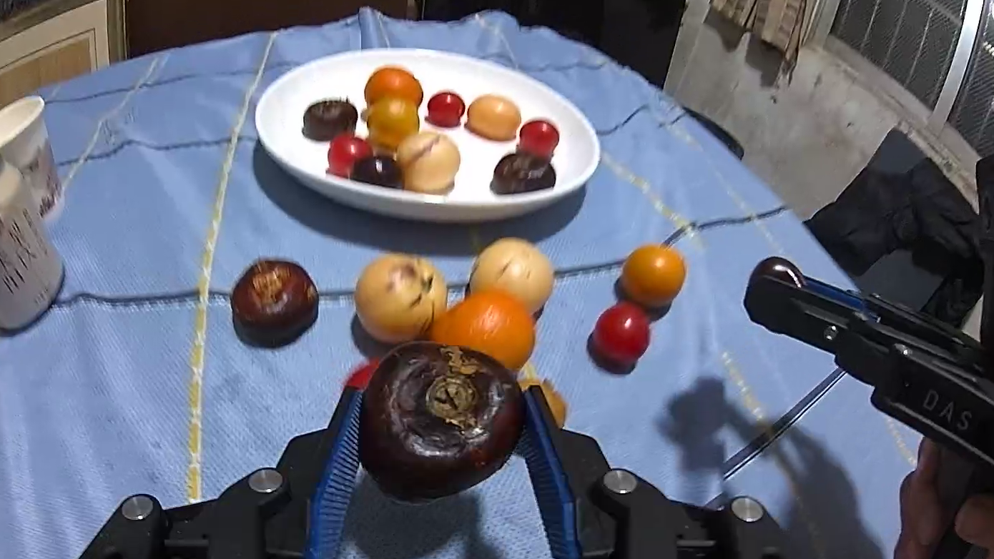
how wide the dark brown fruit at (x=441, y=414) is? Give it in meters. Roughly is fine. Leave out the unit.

0.04

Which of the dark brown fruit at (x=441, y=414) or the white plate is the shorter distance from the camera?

dark brown fruit

